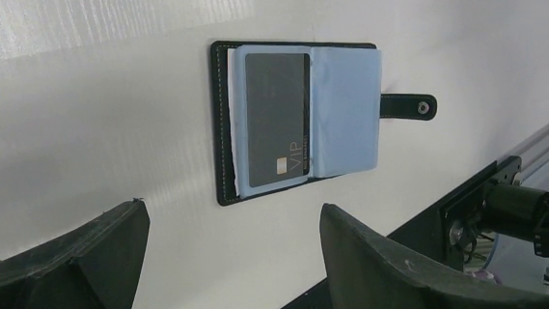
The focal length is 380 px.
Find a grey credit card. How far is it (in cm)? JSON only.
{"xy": [277, 76], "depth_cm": 24.8}
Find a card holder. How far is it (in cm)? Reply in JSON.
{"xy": [296, 105], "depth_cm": 26.1}
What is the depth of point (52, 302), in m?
0.077
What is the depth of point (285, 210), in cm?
28.5
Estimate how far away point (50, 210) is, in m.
0.191
